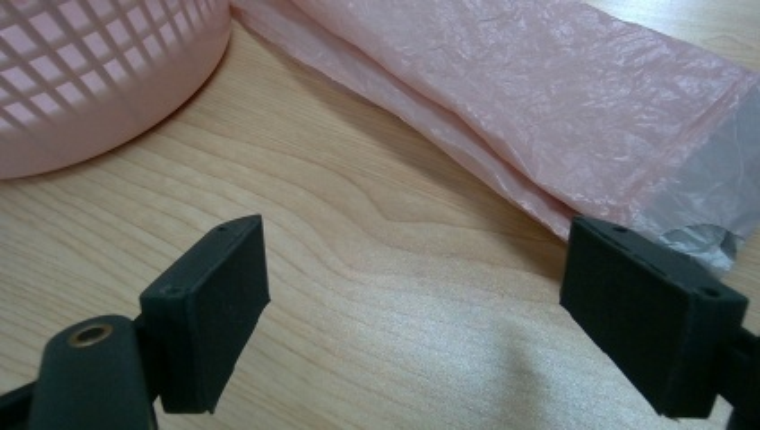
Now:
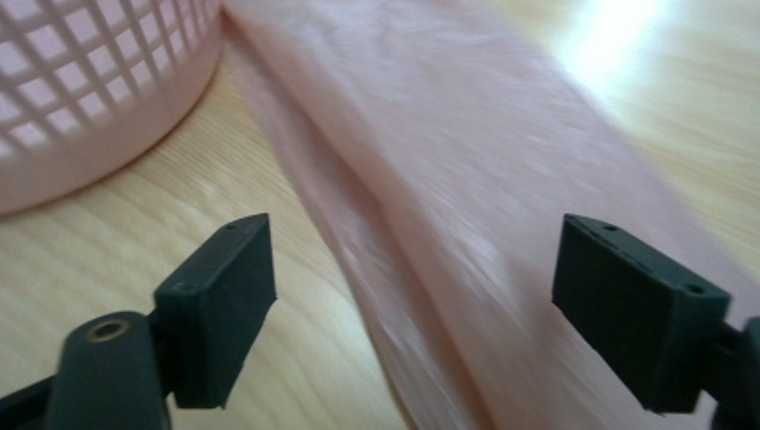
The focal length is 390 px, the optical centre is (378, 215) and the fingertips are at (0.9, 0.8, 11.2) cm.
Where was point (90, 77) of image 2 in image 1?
[88, 59]
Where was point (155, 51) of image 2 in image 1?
[144, 39]
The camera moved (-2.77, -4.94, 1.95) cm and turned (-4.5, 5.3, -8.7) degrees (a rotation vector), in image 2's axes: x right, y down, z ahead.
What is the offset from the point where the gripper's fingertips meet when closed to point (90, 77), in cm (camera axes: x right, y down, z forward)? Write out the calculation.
In image 1: (88, 59)
Lens distortion: small
Without the rotation = (88, 59) rotated by (4.5, -5.3, 8.7) degrees = (47, -43)
Shift in y = -43 - 77 = -120 px
Pixels from centre = -43 - 215 = -258 px
Depth = (focal length * move down - pixels from centre * move ahead) / shift = (390 * (-4.94) - (-258) * 1.95) / (-120) = (-1926.6 - (-503.1)) / (-120) = -1423.5 / (-120) = 11.9 cm
Right of the camera = (x - centre x) * depth / focal length = (90 - 378) * 11.9 / 390 = -8.8 cm
Down from the camera = (y - centre y) * depth / focal length = (77 - 215) * 11.9 / 390 = -4.2 cm
Offset = (right, down, depth) - fingertips = (-8.8, -4.2, 11.9) - (0.9, 0.8, 11.2) = (-9.7, -5.0, 0.7) cm
Between the fingers? no
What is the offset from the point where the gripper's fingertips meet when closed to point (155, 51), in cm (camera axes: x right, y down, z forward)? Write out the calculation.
In image 1: (144, 39)
Lens distortion: small
Without the rotation = (144, 39) rotated by (4.5, -5.3, 8.7) degrees = (116, -52)
Shift in y = -52 - 51 = -103 px
Pixels from centre = -52 - 215 = -267 px
Depth = (focal length * move down - pixels from centre * move ahead) / shift = (390 * (-4.94) - (-267) * 1.95) / (-103) = (-1926.6 - (-520.65)) / (-103) = -1405.95 / (-103) = 13.7 cm
Right of the camera = (x - centre x) * depth / focal length = (155 - 378) * 13.7 / 390 = -7.8 cm
Down from the camera = (y - centre y) * depth / focal length = (51 - 215) * 13.7 / 390 = -5.8 cm
Offset = (right, down, depth) - fingertips = (-7.8, -5.8, 13.7) - (0.9, 0.8, 11.2) = (-8.7, -6.6, 2.5) cm
Between the fingers? no
